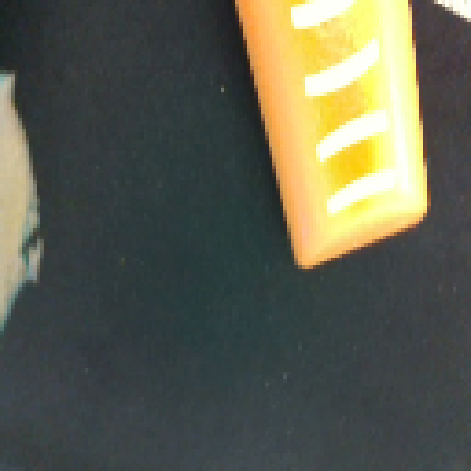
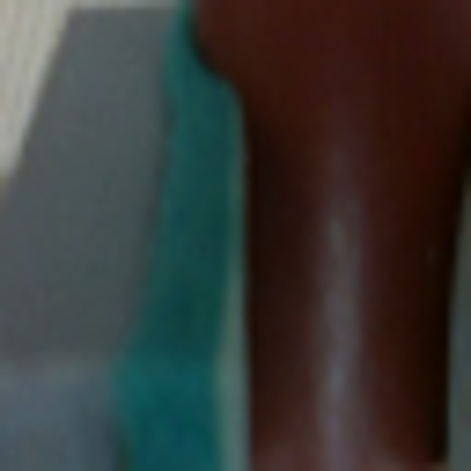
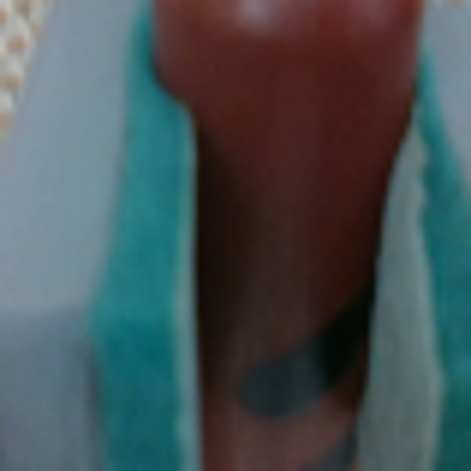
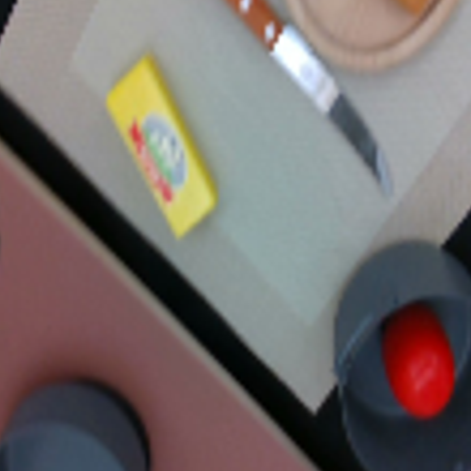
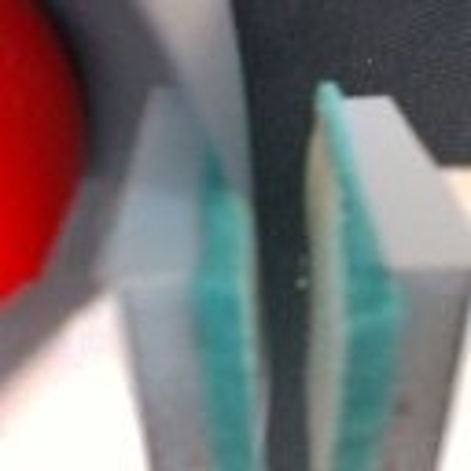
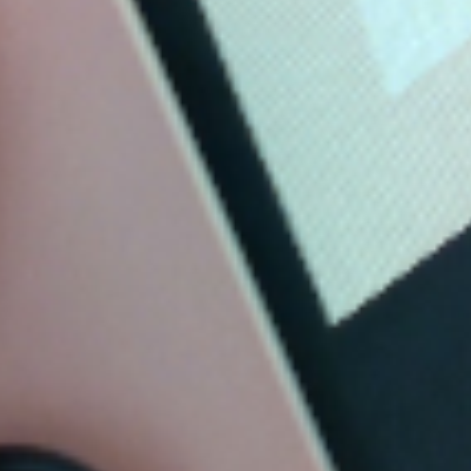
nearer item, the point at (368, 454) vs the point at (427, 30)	the point at (427, 30)
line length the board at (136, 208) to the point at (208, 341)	0.04 metres
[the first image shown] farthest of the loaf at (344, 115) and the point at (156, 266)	the point at (156, 266)
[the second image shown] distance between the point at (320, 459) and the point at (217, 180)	0.03 metres
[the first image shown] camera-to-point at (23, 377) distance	0.19 metres
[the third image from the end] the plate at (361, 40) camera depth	0.34 metres
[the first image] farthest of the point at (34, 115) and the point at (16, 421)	the point at (16, 421)
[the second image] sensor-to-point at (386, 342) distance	0.08 metres
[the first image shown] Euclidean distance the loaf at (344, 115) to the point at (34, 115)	0.10 metres
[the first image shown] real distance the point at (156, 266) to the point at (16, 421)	0.09 metres
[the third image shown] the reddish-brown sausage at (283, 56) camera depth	0.06 metres
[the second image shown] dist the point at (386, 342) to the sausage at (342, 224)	0.01 metres
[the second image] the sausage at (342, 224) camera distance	0.08 metres
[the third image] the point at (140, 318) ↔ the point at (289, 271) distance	0.02 metres
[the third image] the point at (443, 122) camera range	0.06 metres
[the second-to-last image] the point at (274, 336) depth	0.11 metres
